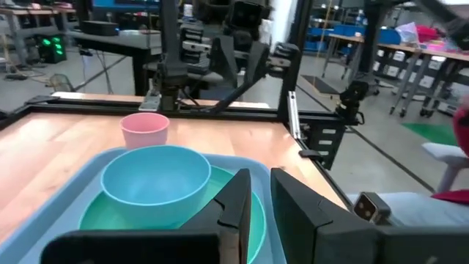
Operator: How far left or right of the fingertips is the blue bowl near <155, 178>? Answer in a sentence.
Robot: My estimate is 14.5 cm left.
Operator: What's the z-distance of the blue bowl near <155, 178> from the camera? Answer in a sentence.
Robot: I'd say 39.4 cm.
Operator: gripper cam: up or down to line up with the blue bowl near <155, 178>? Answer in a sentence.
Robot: Shift down, then it points at the blue bowl near <155, 178>.
